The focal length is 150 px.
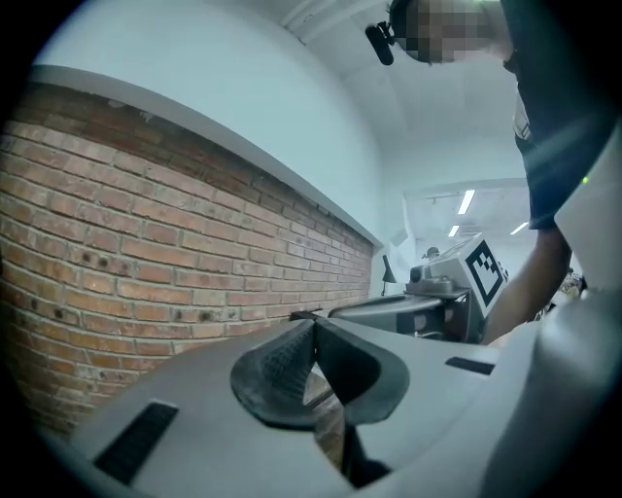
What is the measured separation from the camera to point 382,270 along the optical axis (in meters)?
1.515

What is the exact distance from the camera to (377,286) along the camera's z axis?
4.954ft

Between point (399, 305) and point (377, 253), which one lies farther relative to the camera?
point (377, 253)

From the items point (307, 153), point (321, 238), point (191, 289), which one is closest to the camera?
point (191, 289)

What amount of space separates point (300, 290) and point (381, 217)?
3.965 ft

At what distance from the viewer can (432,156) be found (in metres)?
1.375

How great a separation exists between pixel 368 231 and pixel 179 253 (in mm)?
1195

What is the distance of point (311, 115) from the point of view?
0.653m

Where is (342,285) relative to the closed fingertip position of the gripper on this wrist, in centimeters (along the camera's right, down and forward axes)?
(21.4, 24.0, 97.6)

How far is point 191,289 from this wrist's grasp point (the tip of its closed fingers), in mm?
490

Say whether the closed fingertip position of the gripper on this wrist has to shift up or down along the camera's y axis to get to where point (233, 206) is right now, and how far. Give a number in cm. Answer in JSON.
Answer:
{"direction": "up", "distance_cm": 20.4}

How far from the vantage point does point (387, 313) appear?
0.112 m

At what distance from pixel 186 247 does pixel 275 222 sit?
14.67 inches

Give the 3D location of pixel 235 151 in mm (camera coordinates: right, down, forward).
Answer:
(-282, -348, 443)

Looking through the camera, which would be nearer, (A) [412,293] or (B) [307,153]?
(A) [412,293]

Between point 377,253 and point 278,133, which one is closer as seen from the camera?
point 278,133

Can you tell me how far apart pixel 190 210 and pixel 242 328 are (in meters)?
0.468

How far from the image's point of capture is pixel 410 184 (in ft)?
5.059

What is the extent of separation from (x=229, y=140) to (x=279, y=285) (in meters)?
0.609

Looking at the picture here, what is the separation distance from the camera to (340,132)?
894 mm

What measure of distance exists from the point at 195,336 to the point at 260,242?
425 mm

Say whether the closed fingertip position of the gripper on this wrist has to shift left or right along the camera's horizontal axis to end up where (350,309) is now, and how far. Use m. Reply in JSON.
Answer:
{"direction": "right", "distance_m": 0.027}

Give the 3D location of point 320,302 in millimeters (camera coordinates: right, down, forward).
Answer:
(42, 341, 874)

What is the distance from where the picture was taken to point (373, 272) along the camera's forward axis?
157.2 centimetres

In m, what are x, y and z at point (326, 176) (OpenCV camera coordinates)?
(0.066, -0.369, 0.724)

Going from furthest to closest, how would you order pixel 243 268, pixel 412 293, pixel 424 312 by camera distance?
1. pixel 243 268
2. pixel 412 293
3. pixel 424 312

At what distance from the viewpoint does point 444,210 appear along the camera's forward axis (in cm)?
344.2
